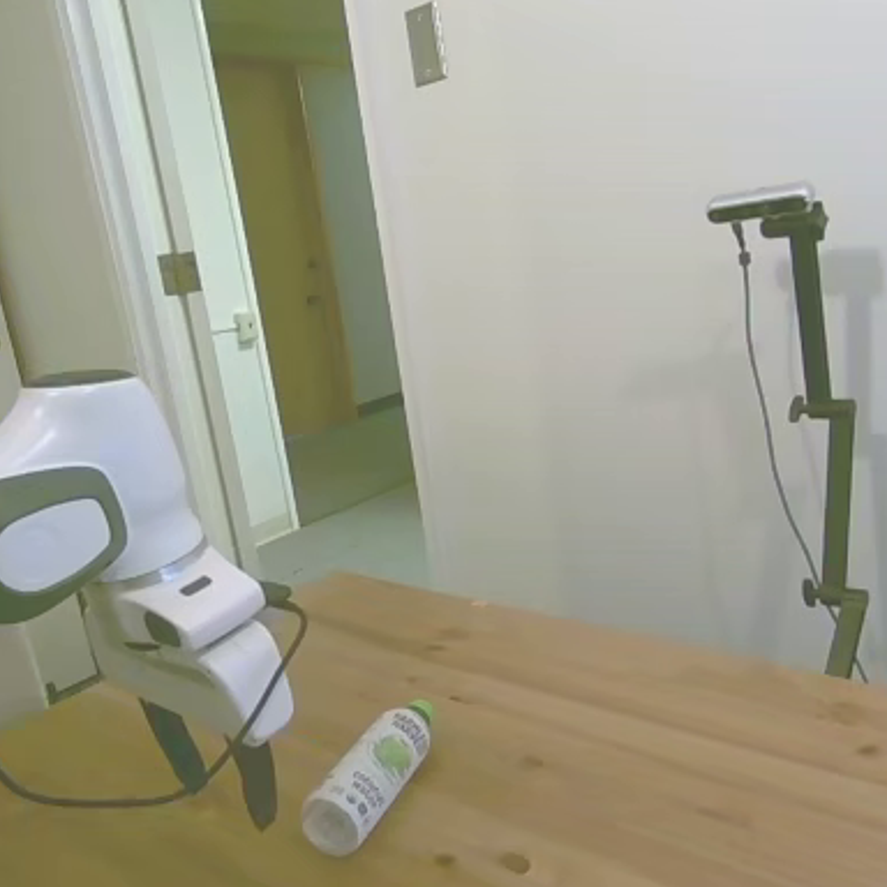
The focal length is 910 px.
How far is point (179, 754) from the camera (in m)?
0.720
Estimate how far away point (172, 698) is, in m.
0.661
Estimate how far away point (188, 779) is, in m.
0.728
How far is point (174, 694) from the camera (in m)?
0.656
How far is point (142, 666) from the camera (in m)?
0.673
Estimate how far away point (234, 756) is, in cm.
65.0
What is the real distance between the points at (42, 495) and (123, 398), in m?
0.085
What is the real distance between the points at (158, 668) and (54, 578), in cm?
14.8
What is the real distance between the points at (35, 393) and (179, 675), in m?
0.215
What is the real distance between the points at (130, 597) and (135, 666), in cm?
10.4
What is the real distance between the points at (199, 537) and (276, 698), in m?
0.123
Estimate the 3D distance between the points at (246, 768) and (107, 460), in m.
0.241
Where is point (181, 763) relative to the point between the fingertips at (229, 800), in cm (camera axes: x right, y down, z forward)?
-4.1, -2.5, 1.1
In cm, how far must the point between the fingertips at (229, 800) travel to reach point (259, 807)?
5.3
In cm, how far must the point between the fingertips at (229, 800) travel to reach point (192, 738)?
5.8
